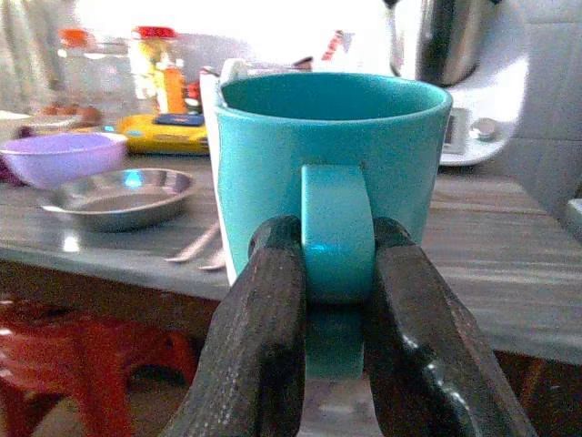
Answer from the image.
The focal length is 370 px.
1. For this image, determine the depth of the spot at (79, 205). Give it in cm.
Around 41.7 cm.
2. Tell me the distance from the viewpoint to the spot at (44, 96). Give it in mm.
Around 1072 mm.
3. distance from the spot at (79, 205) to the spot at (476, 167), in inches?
Around 22.6 in.
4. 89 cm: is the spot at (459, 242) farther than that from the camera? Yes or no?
No.
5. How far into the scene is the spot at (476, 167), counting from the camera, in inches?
Around 23.8 in.
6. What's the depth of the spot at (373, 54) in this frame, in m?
Around 0.662 m.
